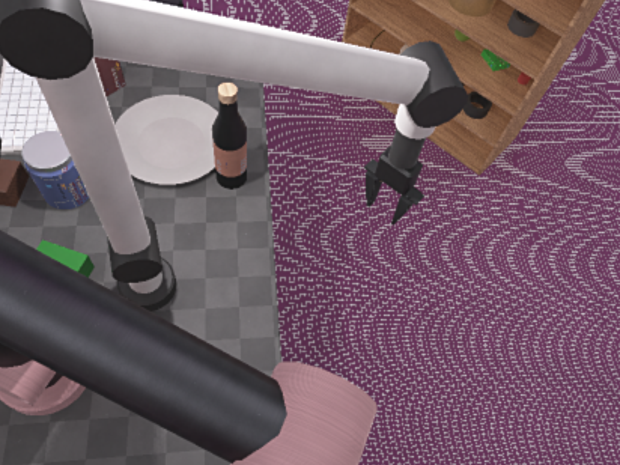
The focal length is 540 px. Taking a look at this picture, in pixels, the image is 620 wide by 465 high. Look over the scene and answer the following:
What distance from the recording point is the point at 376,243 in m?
2.022

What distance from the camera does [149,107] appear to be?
3.627 feet

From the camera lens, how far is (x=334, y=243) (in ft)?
6.574

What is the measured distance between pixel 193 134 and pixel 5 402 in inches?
22.91

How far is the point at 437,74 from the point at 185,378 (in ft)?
1.455

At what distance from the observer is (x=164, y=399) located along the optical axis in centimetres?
42.8

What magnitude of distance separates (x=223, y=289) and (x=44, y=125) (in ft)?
1.606

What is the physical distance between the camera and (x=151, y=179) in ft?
3.323

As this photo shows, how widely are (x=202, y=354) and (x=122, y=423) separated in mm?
445

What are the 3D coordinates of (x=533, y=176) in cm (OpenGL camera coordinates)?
(93.8, 23.3, -226.2)

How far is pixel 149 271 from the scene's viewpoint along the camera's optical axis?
0.797 m

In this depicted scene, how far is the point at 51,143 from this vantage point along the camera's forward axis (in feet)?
2.958

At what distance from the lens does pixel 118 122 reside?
3.517ft

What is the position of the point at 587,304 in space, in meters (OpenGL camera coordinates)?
(1.025, -0.267, -1.976)

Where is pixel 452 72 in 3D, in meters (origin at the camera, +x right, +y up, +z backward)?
(0.170, 0.190, -0.647)

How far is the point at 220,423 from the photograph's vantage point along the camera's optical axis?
43.2 centimetres
